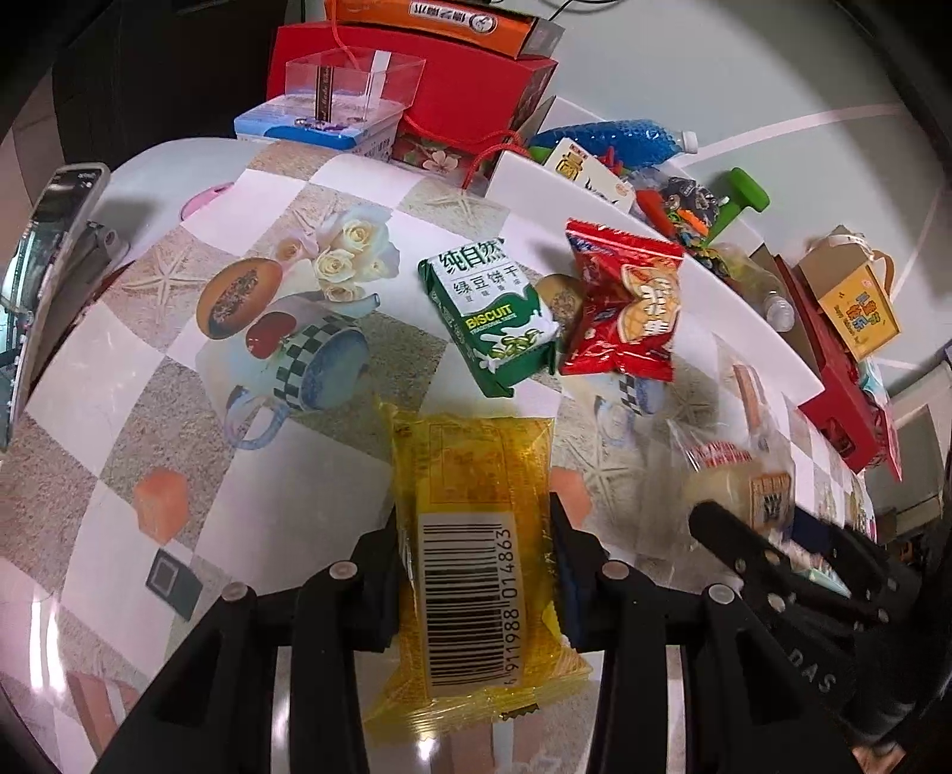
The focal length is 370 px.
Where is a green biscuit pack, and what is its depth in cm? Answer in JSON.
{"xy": [490, 315], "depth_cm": 15.6}
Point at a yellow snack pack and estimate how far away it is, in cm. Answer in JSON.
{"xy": [476, 536], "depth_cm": 10.5}
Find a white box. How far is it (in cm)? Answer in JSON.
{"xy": [739, 324], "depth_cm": 25.5}
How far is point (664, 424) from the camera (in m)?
0.198
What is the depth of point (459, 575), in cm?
9.7
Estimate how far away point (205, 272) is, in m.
0.144
